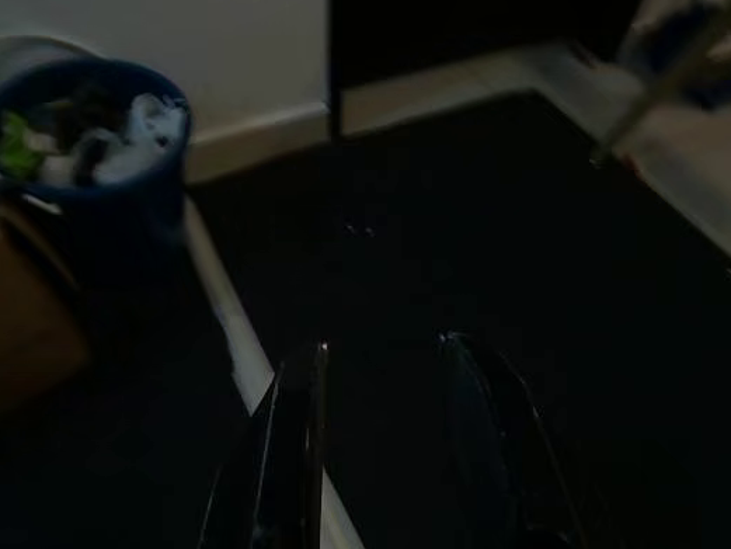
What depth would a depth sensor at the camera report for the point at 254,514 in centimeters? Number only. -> 6.5
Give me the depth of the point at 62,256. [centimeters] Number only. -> 86.4
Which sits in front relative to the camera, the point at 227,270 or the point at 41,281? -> point at 41,281
